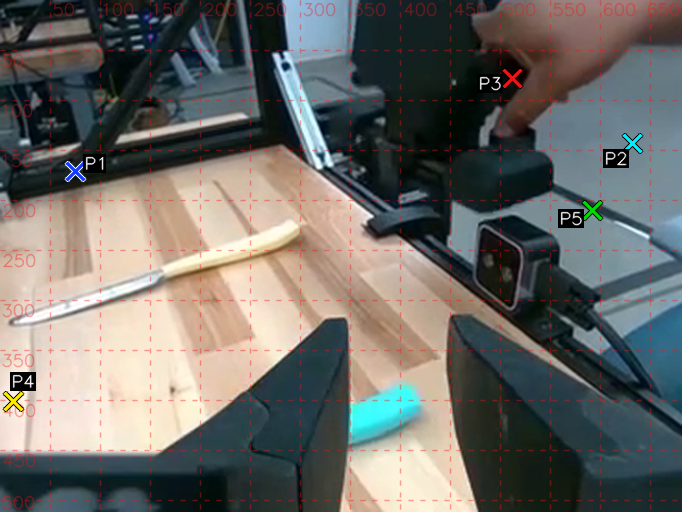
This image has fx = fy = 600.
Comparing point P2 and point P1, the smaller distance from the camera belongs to point P1.
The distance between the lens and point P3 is 350 millimetres.
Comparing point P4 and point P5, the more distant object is point P5.
